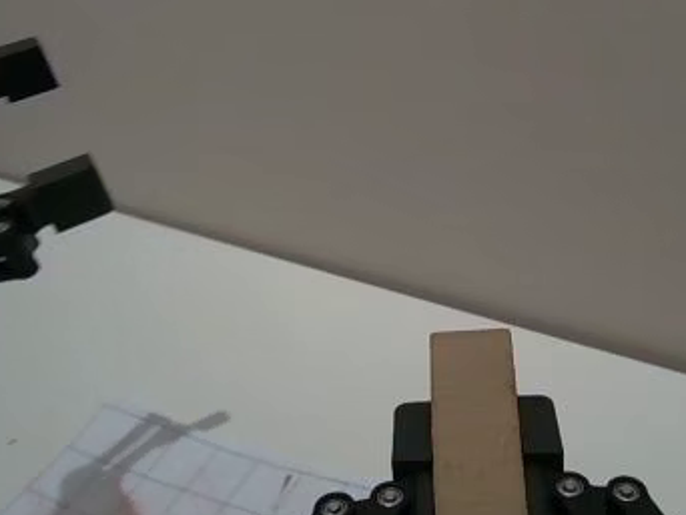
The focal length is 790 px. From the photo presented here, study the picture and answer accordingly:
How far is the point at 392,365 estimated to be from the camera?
0.43 metres

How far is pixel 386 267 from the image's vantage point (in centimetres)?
49.0

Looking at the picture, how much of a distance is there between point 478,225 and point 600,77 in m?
0.12

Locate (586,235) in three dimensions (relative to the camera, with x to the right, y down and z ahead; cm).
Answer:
(12.5, -1.1, 39.1)

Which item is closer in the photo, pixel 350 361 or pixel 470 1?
pixel 470 1

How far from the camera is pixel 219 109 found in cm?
50.8

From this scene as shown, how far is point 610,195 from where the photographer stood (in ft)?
1.22

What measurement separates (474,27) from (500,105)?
0.04 meters

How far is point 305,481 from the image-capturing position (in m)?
0.38

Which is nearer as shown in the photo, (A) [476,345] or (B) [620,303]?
(A) [476,345]

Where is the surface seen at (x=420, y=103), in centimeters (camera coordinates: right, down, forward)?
(4.1, -8.1, 41.1)

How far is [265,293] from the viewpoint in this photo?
0.49 m

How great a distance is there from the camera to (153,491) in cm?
39.7

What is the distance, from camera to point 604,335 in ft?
1.38

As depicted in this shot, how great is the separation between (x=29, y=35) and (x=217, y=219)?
7.13 inches

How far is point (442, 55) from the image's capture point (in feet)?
1.27

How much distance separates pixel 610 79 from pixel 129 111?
0.34m

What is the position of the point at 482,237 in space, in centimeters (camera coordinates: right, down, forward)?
(7.8, -1.1, 43.3)

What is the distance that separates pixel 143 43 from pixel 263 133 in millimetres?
99

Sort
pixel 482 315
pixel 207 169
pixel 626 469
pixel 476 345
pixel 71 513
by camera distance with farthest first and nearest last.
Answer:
pixel 207 169
pixel 482 315
pixel 71 513
pixel 626 469
pixel 476 345

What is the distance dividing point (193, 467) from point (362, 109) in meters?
0.20

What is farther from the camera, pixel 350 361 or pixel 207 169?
pixel 207 169

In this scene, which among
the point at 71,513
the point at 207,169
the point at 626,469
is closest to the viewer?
the point at 626,469
